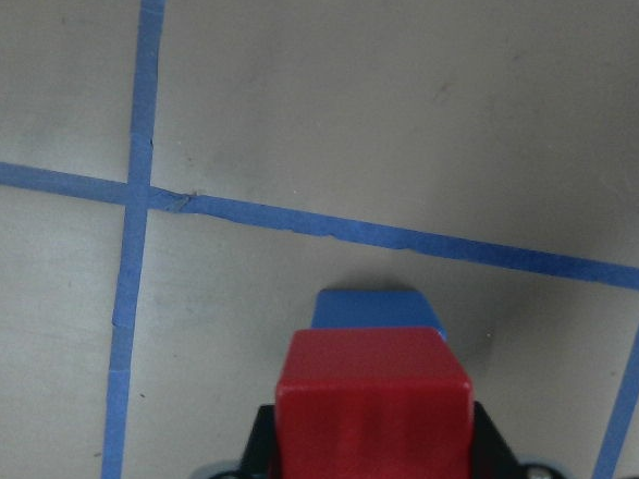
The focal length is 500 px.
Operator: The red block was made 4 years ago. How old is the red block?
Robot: 4 years old
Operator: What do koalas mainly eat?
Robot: Eucalyptus leaves
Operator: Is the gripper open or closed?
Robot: The gripper is closed around a red block.
Operator: In three-dimensional space, how far apart are the blue block at (372,309) and the red block at (375,405)? Answer in a sentence.
Robot: The distance of the blue block at (372,309) from the red block at (375,405) is about 7.7 centimeters.
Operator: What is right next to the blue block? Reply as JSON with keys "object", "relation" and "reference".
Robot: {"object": "red block", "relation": "next to", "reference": "blue block"}
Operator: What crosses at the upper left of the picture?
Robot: Two strips of blue tape cross there.
